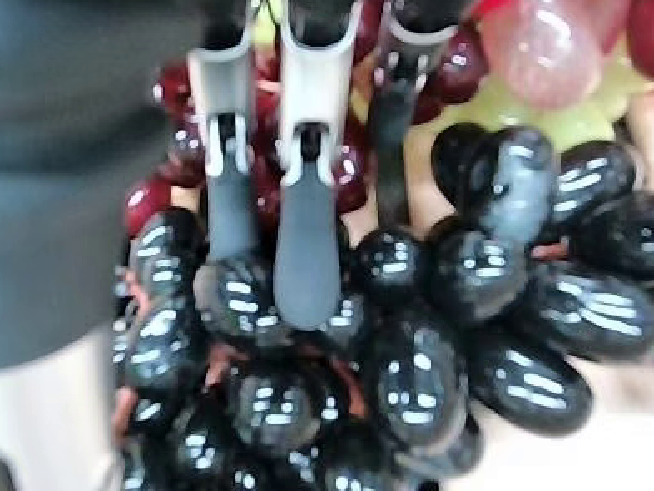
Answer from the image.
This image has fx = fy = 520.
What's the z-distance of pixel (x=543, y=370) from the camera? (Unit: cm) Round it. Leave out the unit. 12
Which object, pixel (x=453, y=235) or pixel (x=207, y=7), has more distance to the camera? pixel (x=453, y=235)
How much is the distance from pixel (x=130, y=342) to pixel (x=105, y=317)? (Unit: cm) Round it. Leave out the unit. 8
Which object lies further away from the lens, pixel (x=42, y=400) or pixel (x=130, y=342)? pixel (x=130, y=342)
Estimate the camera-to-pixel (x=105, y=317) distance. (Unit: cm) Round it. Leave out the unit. 6
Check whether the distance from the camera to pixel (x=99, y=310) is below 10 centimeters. yes
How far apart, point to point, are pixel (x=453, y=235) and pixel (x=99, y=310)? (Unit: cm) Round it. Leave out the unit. 8
